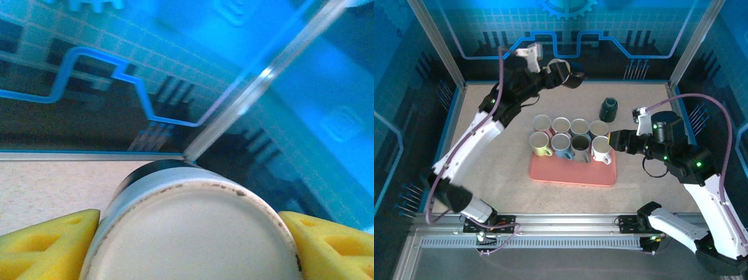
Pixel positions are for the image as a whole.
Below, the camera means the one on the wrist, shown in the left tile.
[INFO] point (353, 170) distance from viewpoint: 57 cm
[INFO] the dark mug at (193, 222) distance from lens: 7 cm
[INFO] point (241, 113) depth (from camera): 80 cm
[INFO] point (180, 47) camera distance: 52 cm
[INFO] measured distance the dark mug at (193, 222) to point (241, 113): 77 cm
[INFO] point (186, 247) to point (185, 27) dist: 50 cm
